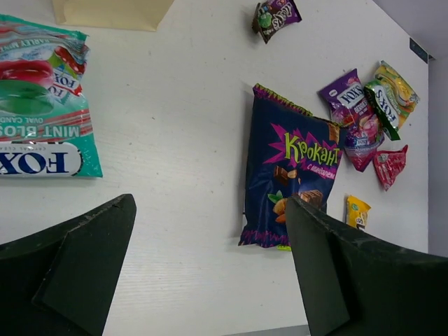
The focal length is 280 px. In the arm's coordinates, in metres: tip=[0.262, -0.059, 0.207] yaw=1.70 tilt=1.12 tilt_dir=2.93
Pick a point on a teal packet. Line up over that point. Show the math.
Teal packet: pixel (42, 106)
Going straight down, the gripper lands at: (119, 204)
Error right in the picture ~ -0.081 m
Error up in the picture ~ 0.089 m
Picture right, in the arm's axes = (cos(yaw), sin(yaw)) = (cos(1.70), sin(1.70)) = (-0.129, 0.992)
Picture up, in the arm's axes = (-sin(yaw), cos(yaw)) = (-0.992, -0.129)
Move = error right * picture right + error up * picture up = -0.081 * (-0.129, 0.992) + 0.089 * (-0.992, -0.129) = (-0.078, -0.092) m
Goal = tip + move = (0.262, -0.059) + (-0.078, -0.092) = (0.184, -0.151) m
Distance to move = sqrt((-0.078)**2 + (-0.092)**2) = 0.121 m
Lined up already (within 0.02 m)? 0.121 >= 0.02, so no
